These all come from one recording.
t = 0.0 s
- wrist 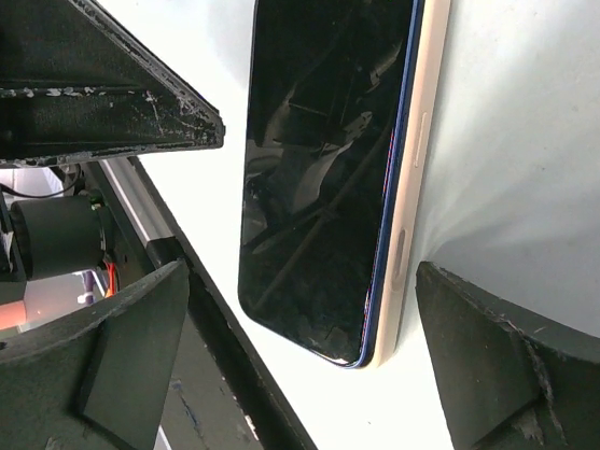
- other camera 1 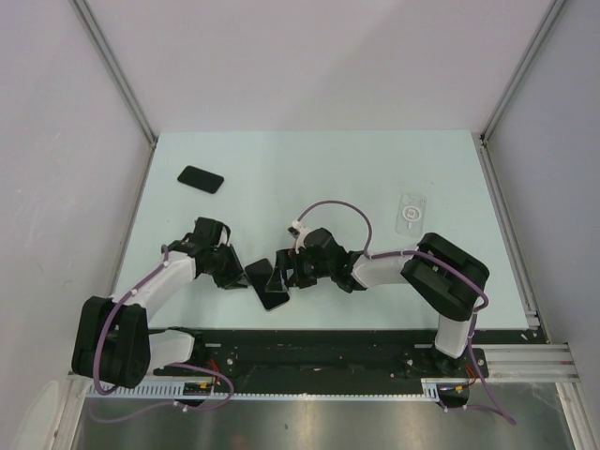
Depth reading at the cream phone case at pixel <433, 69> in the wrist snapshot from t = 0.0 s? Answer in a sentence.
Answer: The camera is separated from the cream phone case at pixel <433, 69> in the wrist snapshot from t = 0.0 s by 133 mm.
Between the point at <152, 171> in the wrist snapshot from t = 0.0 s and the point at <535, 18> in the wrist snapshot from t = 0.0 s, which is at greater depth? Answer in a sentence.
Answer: Of the point at <152, 171> in the wrist snapshot from t = 0.0 s and the point at <535, 18> in the wrist snapshot from t = 0.0 s, the one with the larger depth is the point at <152, 171> in the wrist snapshot from t = 0.0 s.
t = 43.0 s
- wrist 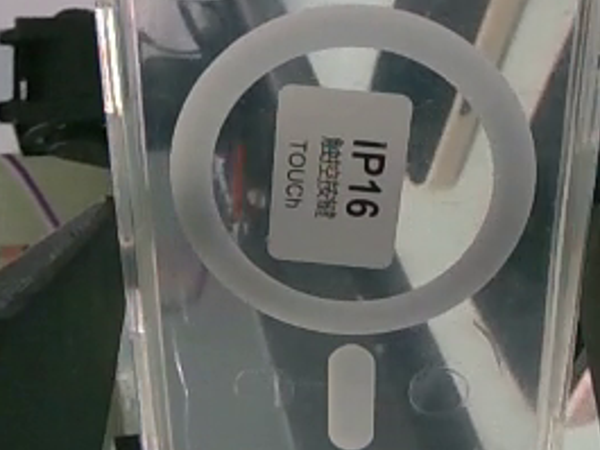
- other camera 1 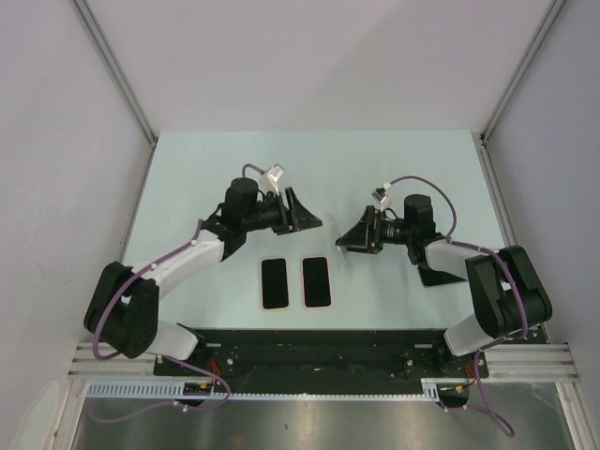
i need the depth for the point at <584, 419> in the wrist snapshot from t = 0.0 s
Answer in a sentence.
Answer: The point at <584, 419> in the wrist snapshot from t = 0.0 s appears at a camera distance of 61 mm.
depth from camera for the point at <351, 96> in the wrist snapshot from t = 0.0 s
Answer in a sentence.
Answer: The point at <351, 96> in the wrist snapshot from t = 0.0 s appears at a camera distance of 144 mm.
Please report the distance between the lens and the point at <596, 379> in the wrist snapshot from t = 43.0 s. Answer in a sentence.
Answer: The depth of the point at <596, 379> in the wrist snapshot from t = 43.0 s is 133 mm.
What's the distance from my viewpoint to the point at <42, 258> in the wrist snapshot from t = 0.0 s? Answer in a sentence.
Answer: The range from the camera to the point at <42, 258> in the wrist snapshot from t = 0.0 s is 305 mm.
